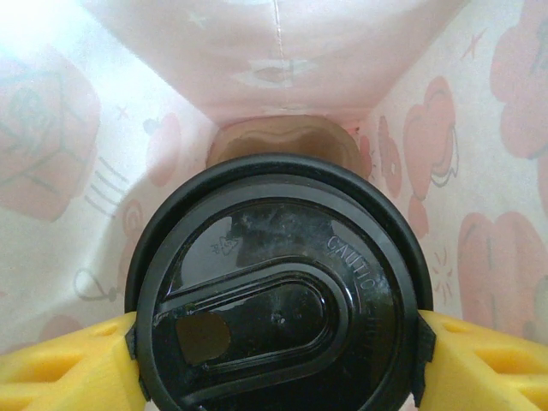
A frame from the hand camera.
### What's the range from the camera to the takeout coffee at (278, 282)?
3.2 in.

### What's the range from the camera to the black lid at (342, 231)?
3.2 in.

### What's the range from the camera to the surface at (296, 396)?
3.2 in.

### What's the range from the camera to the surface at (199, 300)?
3.1 in.

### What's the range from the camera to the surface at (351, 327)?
3.2 in.

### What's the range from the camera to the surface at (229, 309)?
3.2 in.

